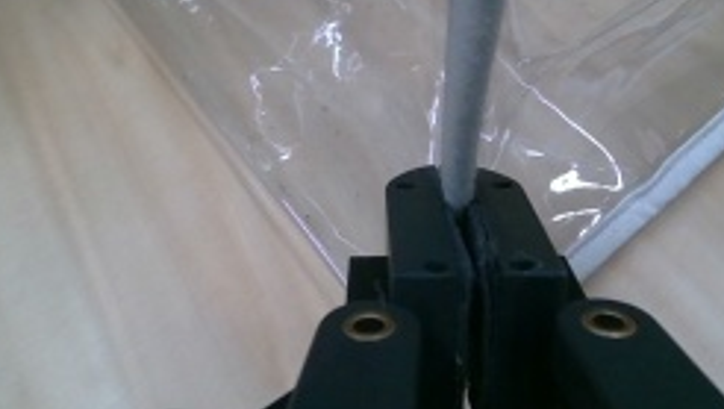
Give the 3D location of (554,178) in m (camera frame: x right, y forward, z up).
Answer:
(0.064, 0.209, 0.009)

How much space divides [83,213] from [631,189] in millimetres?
179

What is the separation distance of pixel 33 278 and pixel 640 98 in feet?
0.688

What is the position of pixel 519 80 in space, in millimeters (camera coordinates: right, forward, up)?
(58, 228, 45)

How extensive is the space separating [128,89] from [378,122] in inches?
3.72

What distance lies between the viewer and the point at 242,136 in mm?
224

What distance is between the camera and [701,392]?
0.202ft

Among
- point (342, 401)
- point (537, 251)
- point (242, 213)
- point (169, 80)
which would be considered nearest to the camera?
point (342, 401)

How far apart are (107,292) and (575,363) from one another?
0.541 ft

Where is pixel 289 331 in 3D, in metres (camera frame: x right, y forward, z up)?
(-0.021, 0.190, -0.037)

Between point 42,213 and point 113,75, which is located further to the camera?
point 113,75

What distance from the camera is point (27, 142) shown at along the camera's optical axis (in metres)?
0.227

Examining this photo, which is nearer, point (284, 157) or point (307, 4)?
point (284, 157)

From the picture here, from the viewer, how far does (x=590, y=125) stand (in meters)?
0.217

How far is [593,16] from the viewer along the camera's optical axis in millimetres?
241

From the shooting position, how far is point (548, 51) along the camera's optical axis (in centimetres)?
23.4

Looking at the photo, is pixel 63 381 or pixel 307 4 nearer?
pixel 63 381

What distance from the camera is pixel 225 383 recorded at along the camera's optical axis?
7.23 inches

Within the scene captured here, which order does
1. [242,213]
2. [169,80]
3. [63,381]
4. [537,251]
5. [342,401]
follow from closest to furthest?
1. [342,401]
2. [537,251]
3. [63,381]
4. [242,213]
5. [169,80]

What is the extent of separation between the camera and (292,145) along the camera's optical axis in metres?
0.221

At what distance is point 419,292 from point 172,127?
0.169 meters

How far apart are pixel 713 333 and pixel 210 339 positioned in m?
0.145

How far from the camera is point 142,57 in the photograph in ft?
0.811
